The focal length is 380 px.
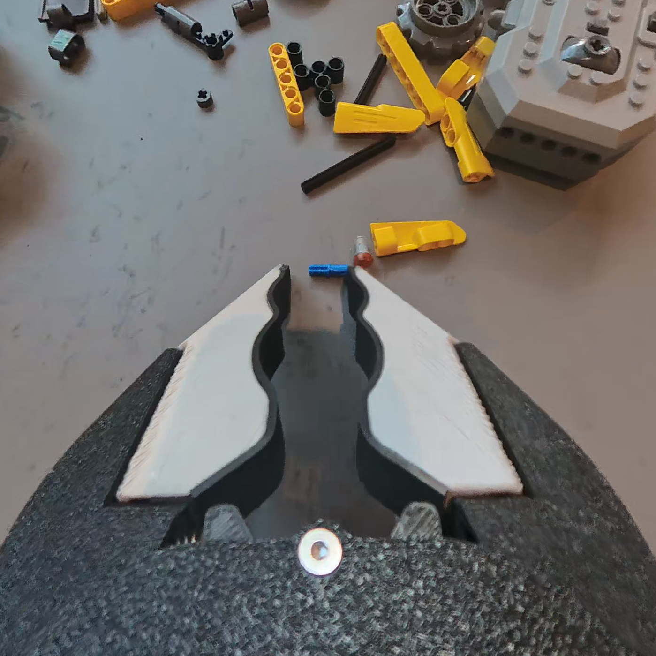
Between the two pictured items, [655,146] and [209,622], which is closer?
[209,622]

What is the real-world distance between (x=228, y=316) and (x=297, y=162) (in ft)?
0.299

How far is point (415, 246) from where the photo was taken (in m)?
0.153

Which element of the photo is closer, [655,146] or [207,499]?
[207,499]

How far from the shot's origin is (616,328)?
152mm

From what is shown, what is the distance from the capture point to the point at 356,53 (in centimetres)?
17.4

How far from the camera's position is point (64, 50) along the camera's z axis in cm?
16.4

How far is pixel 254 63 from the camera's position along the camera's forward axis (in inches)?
6.78

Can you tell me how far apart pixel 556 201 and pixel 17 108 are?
24.5cm

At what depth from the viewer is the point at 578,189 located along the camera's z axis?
0.535ft

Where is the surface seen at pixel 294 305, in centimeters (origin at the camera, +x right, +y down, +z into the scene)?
(-1.4, -1.0, 15.2)

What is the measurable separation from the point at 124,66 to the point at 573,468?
0.228 meters

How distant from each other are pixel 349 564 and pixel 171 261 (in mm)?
136

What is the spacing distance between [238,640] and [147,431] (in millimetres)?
41

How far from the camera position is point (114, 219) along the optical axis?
157 millimetres

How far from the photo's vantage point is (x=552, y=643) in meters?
0.046

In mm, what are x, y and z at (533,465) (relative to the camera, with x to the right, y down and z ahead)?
(37, 24, 70)

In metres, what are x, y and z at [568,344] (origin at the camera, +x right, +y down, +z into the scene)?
(0.094, 0.006, 0.151)

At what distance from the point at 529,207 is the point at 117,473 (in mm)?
173

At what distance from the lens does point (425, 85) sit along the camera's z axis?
0.162 m
